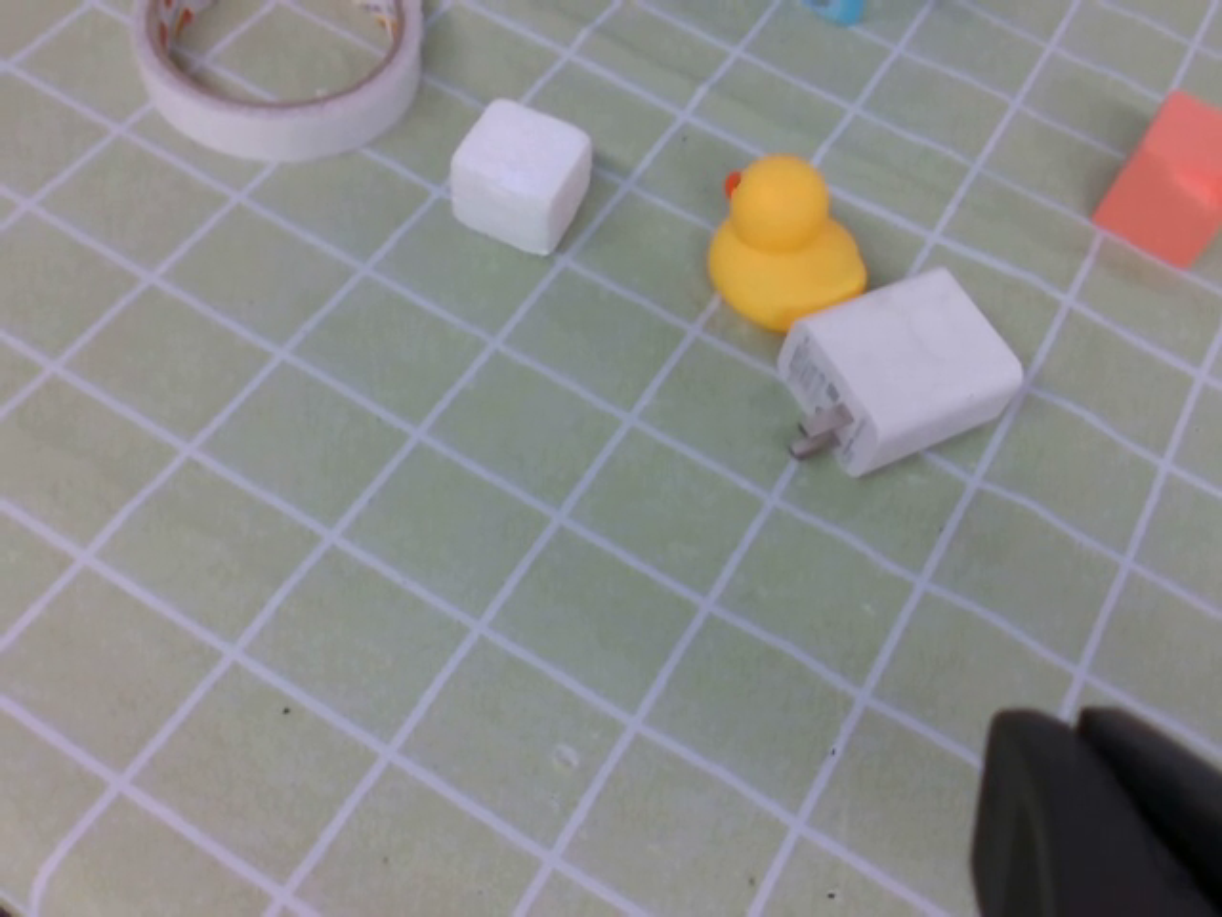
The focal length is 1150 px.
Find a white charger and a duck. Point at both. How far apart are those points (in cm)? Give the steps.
White charger: at (902, 367), depth ≈ 34.4 cm
Duck: at (787, 262), depth ≈ 36.6 cm
Offset across the image ≈ 4.7 cm
Depth offset = 36.6 - 34.4 = 2.2 cm
Total distance = √(offset across the image² + depth offset²) = √(4.7² + 2.2²) = 5.2 cm
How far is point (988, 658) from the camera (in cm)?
33.2
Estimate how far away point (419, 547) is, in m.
0.330
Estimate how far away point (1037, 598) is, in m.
0.344
